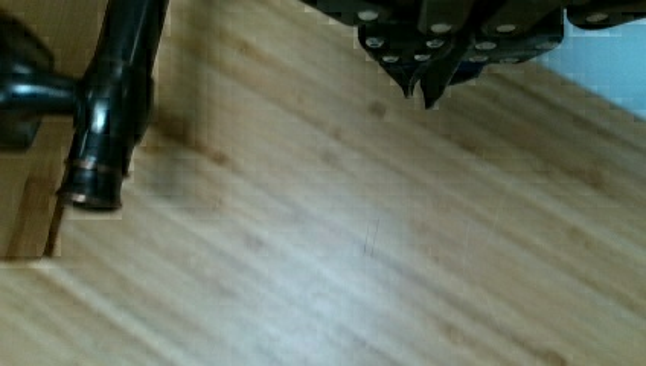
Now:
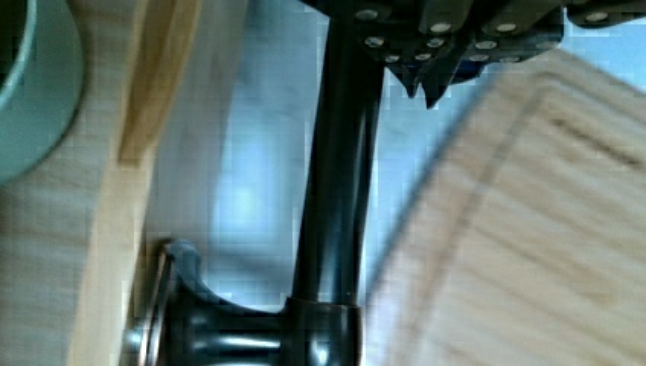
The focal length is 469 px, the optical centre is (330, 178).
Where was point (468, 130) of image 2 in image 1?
out of view
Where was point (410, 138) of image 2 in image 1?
out of view
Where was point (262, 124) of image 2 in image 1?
out of view
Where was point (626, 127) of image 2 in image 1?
out of view
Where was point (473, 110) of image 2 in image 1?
out of view
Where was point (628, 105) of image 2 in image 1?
out of view
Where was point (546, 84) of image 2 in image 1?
out of view
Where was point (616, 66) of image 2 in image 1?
out of view
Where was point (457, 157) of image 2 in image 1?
out of view
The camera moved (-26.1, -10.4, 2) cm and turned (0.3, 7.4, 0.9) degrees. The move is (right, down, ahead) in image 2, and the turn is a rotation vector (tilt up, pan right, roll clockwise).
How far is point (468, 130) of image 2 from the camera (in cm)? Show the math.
Match in image 1: out of view, so can't triangulate
Estimated depth ~ 23.8 cm
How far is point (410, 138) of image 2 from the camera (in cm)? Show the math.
Match in image 1: out of view, so can't triangulate
Estimated depth ~ 23.6 cm
